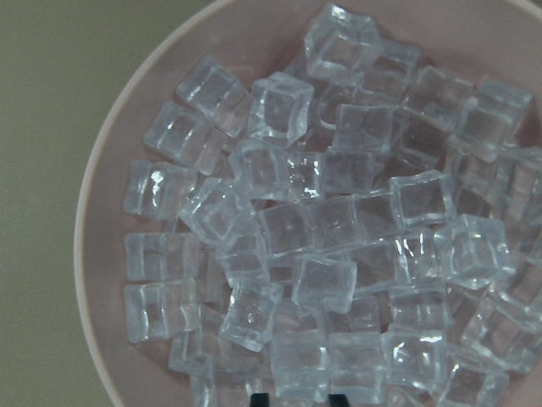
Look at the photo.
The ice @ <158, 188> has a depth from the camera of 0.17 m.
